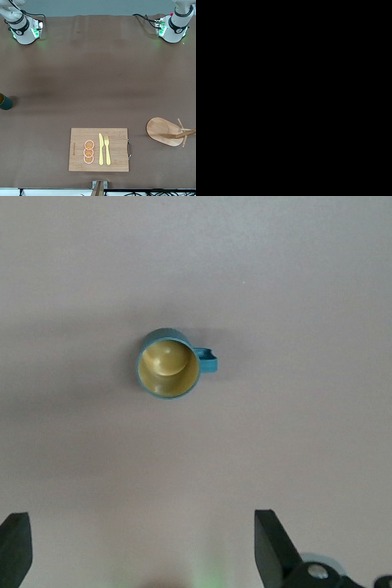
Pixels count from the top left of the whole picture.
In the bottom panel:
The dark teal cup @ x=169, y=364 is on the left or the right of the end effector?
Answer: right
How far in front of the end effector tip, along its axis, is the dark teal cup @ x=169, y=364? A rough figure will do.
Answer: 42 centimeters
